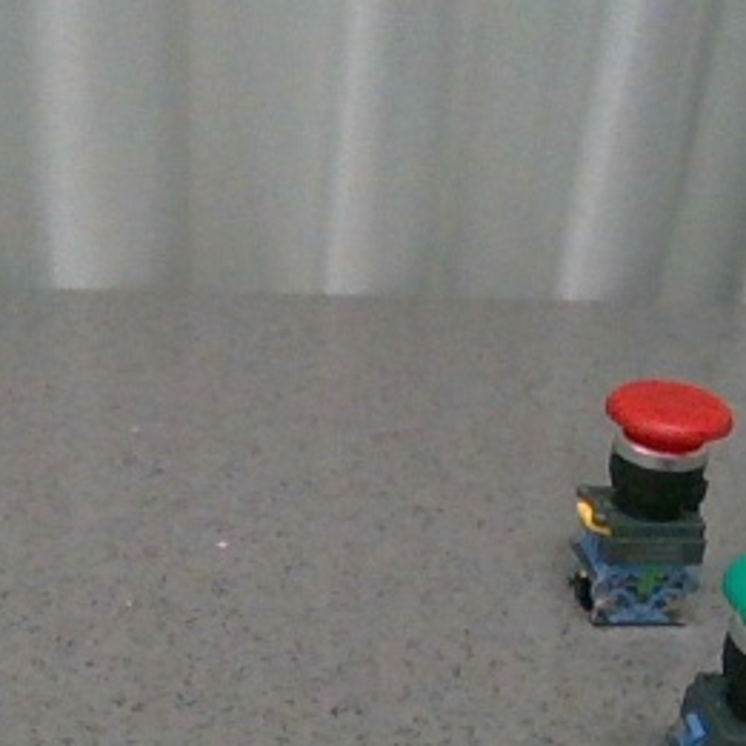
Tell me if the red-capped button is wider than 3 in. no
what depth is the red-capped button at
Round it. roughly 14 in
